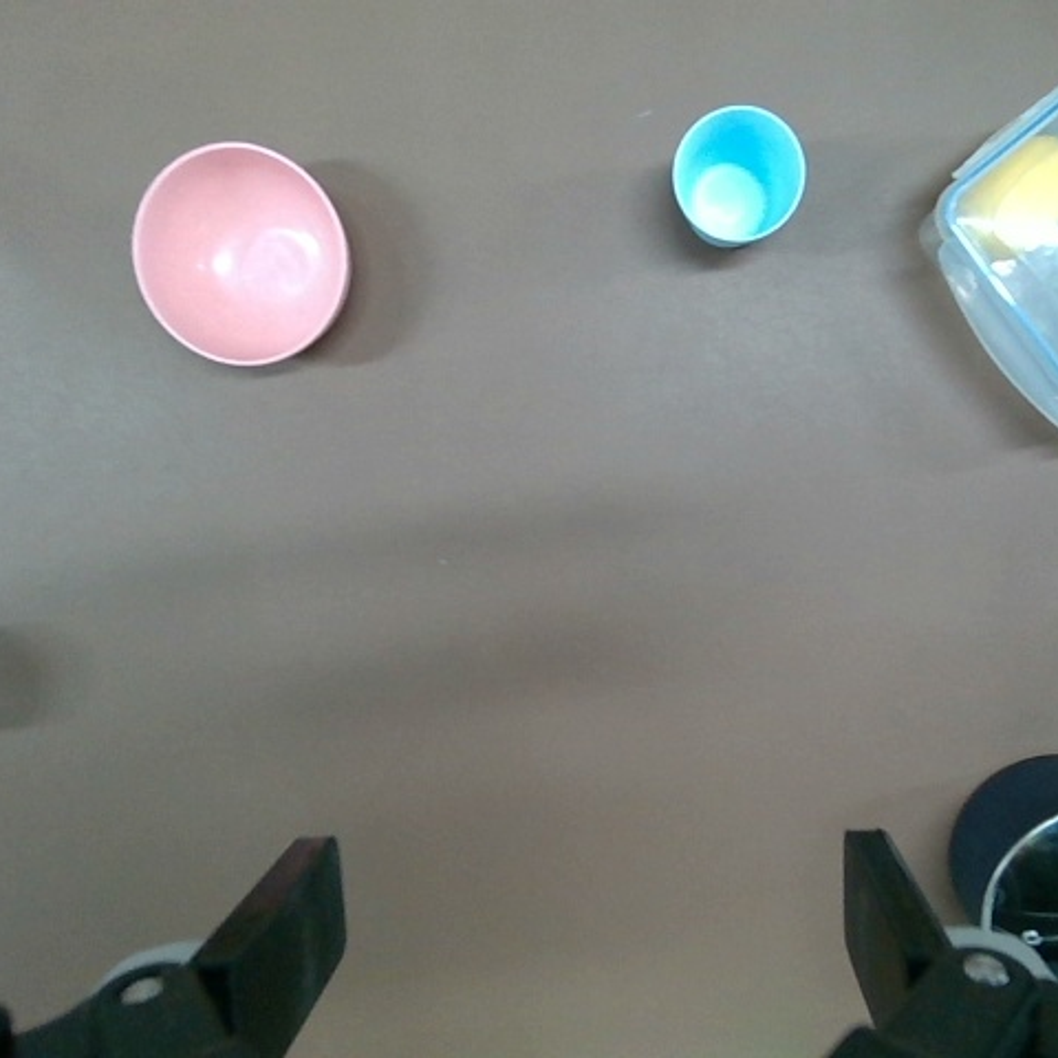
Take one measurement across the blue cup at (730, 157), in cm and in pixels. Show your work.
Real size ≈ 8.3 cm
Endpoints: (710, 116), (768, 232)
Apparent size = √((768 - 710)² + (232 - 116)²) = 130 px
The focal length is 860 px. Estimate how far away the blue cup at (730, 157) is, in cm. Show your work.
Distance from the camera = focal length · real size / apparent size = 860 · 8.3 / 130 = 54.9 cm
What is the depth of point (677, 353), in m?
0.59
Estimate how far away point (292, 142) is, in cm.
57.0
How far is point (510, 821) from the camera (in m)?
0.65
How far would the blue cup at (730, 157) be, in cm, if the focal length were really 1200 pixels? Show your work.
Distance from the camera = focal length · real size / apparent size = 1200 · 8.3 / 130 = 76.6 cm
